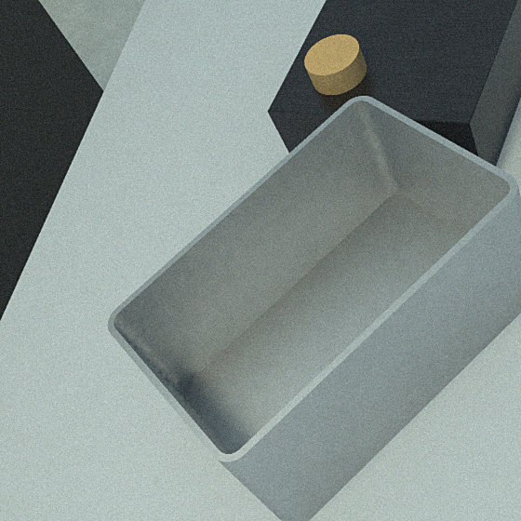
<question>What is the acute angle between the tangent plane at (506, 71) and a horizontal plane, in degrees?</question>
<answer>90</answer>
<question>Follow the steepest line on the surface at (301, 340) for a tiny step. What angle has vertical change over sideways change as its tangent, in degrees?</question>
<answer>0</answer>
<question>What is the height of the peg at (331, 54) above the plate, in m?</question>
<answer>0.016</answer>
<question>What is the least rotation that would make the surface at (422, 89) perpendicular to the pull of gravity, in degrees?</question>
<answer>0</answer>
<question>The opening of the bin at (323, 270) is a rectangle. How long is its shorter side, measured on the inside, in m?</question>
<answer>0.108</answer>
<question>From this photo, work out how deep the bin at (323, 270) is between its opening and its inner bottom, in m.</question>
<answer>0.080</answer>
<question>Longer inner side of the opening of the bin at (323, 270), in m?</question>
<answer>0.176</answer>
